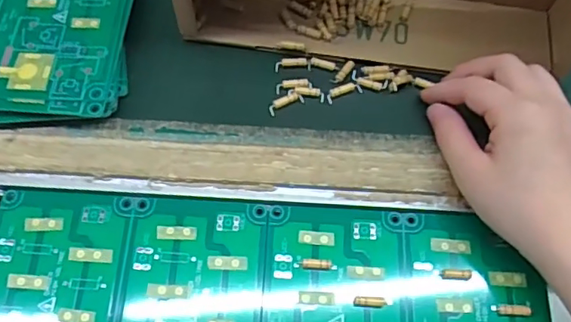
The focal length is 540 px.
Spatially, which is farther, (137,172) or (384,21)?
(384,21)

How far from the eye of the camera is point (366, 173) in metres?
0.342

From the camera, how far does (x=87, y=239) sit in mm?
330

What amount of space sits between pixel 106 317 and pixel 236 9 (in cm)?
22.1

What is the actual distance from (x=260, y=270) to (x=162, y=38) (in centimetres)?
17.8

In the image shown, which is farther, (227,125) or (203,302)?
(227,125)

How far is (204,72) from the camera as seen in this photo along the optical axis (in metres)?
0.372

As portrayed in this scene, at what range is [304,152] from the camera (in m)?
0.345

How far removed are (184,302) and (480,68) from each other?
23.1 cm

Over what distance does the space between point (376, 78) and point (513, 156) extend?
10.8cm

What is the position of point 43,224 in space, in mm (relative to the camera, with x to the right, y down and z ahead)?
(-150, 40, 332)

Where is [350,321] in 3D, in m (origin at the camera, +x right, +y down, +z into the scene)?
(0.038, 0.094, 0.316)

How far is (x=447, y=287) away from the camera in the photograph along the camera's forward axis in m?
0.324

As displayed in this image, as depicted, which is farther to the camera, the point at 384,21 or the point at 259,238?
the point at 384,21

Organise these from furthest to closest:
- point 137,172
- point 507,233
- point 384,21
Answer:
1. point 384,21
2. point 137,172
3. point 507,233

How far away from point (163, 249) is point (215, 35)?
15.1 cm

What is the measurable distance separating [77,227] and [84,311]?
0.052 meters

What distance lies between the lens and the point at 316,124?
35.4 centimetres

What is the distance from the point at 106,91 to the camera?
338mm

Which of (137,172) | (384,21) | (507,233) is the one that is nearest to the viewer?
(507,233)

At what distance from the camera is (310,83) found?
36.6 centimetres

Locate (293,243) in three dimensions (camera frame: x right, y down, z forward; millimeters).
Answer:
(5, 51, 334)

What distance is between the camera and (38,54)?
13.61 inches
